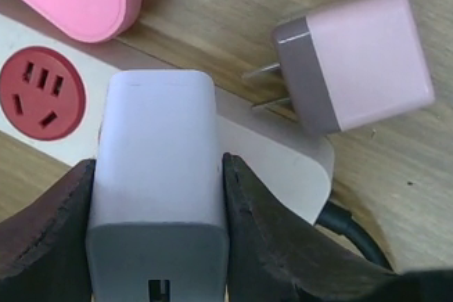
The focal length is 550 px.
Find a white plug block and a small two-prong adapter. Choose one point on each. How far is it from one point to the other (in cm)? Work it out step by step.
White plug block: pixel (158, 144), depth ~ 13.4 cm
Small two-prong adapter: pixel (352, 58), depth ~ 17.5 cm
Difference across the image ~ 6.5 cm
Depth difference = 17.5 - 13.4 = 4.1 cm
Straight-line distance = sqrt(difference across the image**2 + depth difference**2) = sqrt(6.5**2 + 4.1**2) = 7.7 cm
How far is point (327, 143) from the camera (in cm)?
20.3
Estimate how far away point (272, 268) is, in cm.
7.6
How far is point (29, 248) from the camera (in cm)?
8.7
